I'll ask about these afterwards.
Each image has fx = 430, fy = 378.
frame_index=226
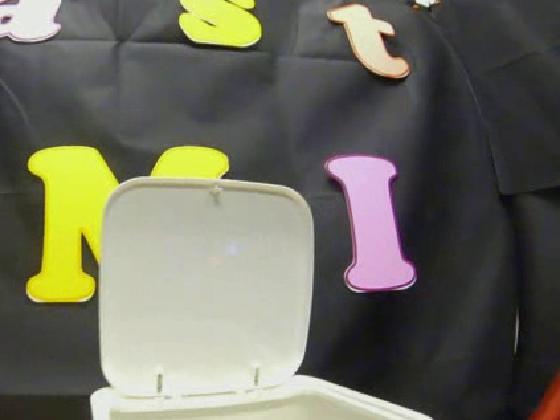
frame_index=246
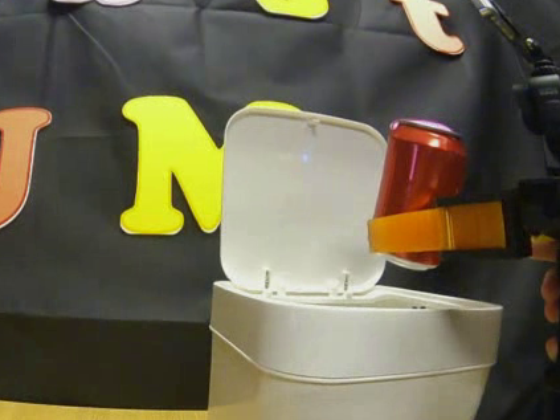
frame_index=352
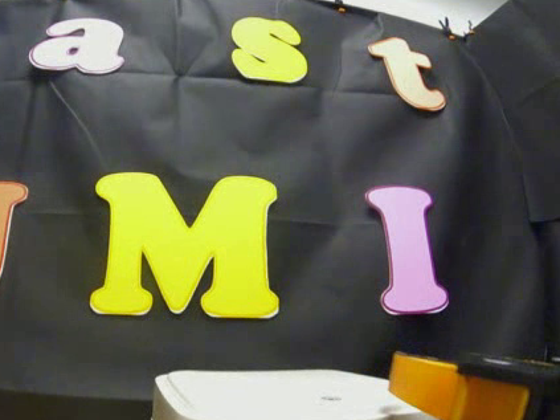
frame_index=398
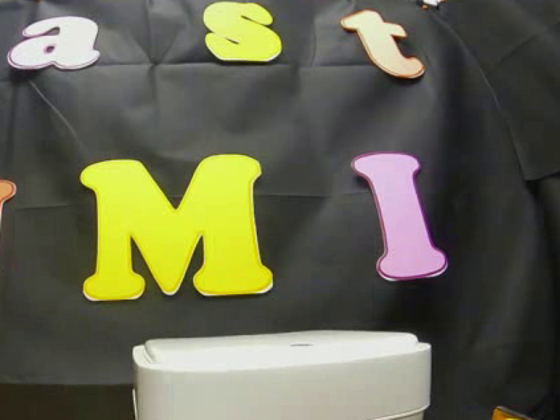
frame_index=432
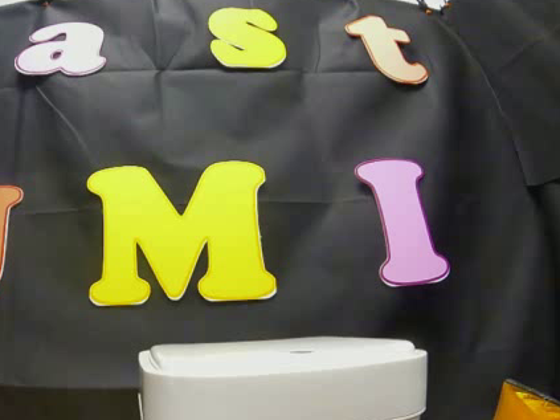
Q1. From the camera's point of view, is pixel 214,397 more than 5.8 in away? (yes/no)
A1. yes

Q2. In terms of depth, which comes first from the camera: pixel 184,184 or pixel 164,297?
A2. Pixel 164,297.

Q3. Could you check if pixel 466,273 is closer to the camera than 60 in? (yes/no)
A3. yes

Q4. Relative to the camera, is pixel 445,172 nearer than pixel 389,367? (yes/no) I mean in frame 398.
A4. no

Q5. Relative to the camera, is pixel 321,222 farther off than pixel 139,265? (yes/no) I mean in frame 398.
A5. yes

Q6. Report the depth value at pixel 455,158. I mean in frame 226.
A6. Around 35.5 in.

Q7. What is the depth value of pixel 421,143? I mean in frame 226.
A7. 35.2 in.

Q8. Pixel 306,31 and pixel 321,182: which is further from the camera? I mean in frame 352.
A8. My answer is pixel 306,31.

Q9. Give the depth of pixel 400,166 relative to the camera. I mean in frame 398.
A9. 34.6 in, roughly.

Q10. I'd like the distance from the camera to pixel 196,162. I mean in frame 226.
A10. The camera is 27.8 in from pixel 196,162.

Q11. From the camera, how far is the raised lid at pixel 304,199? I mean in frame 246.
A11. Somewhere near 16.1 in.

